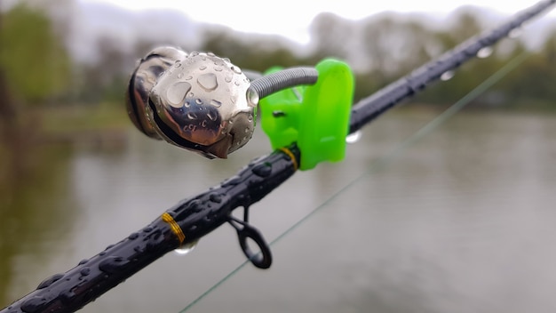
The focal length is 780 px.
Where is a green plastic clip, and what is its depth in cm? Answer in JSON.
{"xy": [312, 115], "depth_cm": 16.1}
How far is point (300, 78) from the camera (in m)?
0.147
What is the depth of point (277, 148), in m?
0.164
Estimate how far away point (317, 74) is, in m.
0.154
